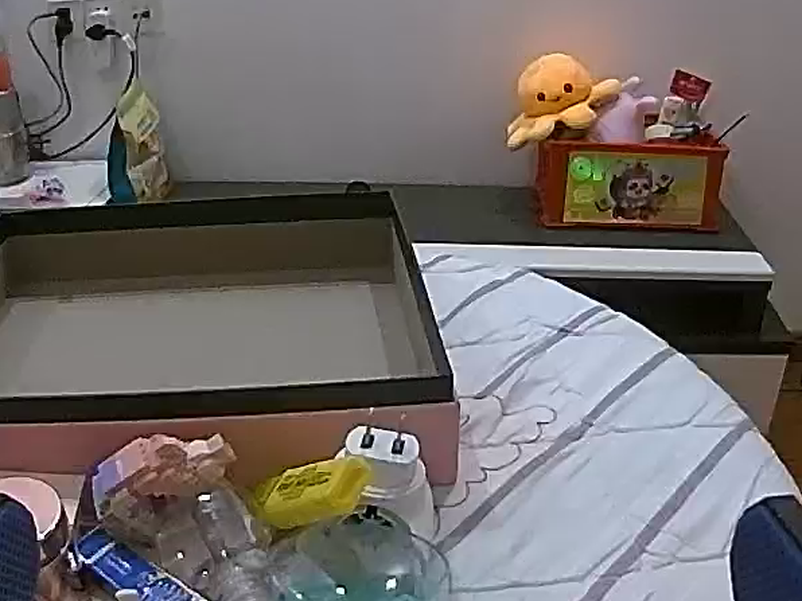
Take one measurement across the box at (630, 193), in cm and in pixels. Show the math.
Real size ≈ 14.9 cm
Edge pixels: (630, 227), (632, 142)
Apparent size = sqrt((632 - 630)^2 + (227 - 142)^2) = 85 px
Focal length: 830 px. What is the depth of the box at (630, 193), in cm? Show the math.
Depth = focal length * real size / apparent size = 830 * 14.9 / 85 = 145.5 cm
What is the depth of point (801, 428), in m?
1.506
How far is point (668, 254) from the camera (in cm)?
131.8
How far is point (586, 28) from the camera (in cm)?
148.1
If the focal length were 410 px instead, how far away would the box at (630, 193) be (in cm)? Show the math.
Depth = focal length * real size / apparent size = 410 * 14.9 / 85 = 71.9 cm
